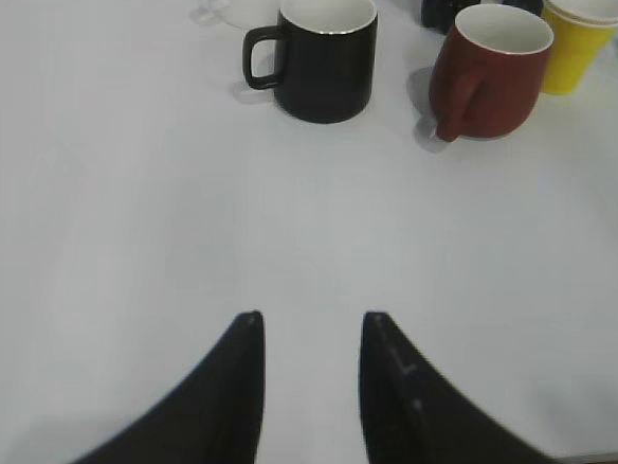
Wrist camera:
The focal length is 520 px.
farther one between pixel (x=402, y=159) and pixel (x=13, y=318) = pixel (x=402, y=159)
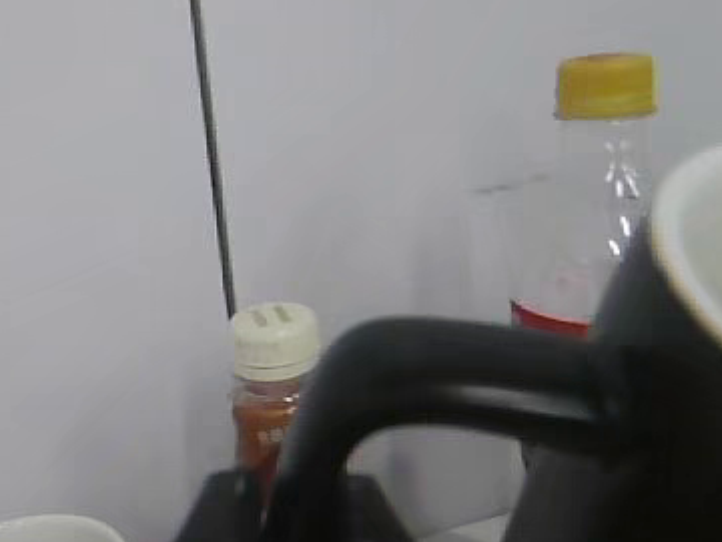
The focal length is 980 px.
farther one between pixel (x=402, y=133) and pixel (x=596, y=376) = pixel (x=402, y=133)
